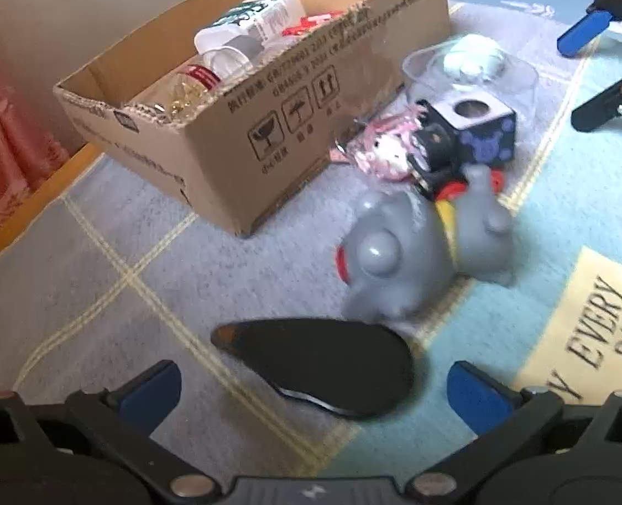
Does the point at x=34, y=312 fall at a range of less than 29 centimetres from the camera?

Yes.

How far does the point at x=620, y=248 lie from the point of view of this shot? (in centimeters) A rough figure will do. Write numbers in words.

Sixteen centimetres.

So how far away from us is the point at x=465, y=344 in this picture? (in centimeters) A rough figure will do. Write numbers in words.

Sixteen centimetres.

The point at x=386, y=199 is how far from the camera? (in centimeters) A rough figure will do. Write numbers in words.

Sixteen centimetres.

